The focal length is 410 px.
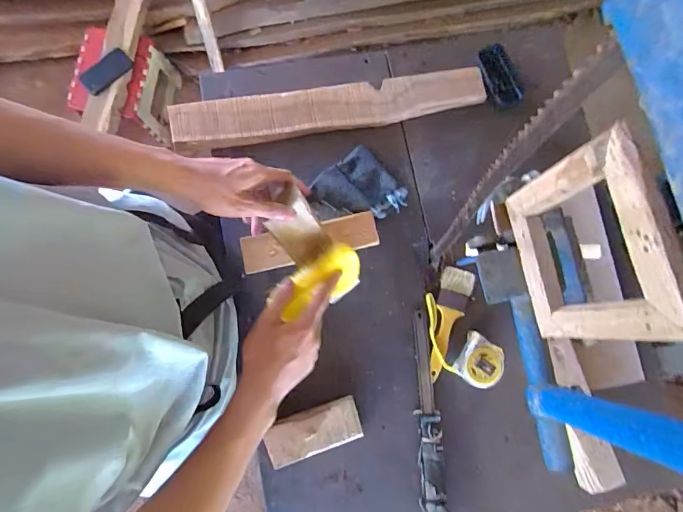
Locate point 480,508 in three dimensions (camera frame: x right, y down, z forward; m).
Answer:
(0.200, 0.363, 0.583)

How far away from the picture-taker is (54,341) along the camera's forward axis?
233mm

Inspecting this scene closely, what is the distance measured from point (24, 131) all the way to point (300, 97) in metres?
0.398

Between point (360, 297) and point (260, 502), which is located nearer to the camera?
point (360, 297)

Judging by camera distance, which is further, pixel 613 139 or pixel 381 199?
pixel 381 199

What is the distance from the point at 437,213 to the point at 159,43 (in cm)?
116.4

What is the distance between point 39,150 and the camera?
0.369 metres

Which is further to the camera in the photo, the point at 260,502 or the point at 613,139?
the point at 260,502

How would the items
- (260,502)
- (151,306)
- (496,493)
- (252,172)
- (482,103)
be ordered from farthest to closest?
(260,502) > (482,103) > (496,493) > (252,172) > (151,306)

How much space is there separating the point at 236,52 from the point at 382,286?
109.9cm

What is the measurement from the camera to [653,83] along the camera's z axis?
16.6 centimetres

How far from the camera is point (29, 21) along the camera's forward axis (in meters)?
1.300

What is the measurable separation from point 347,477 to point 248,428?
267 mm

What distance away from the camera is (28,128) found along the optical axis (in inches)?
14.30

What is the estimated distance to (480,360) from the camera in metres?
0.608

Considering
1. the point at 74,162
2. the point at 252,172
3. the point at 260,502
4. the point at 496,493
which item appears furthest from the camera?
the point at 260,502

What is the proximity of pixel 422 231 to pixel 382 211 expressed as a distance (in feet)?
0.249

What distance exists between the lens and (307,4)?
1.301 meters

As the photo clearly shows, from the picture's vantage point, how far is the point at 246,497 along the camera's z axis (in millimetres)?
1288

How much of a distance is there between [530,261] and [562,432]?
0.545ft

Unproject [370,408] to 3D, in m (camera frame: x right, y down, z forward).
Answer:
(0.045, 0.231, 0.612)

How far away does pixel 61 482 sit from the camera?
0.238 m

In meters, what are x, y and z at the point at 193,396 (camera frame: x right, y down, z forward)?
(-0.135, 0.129, 0.370)
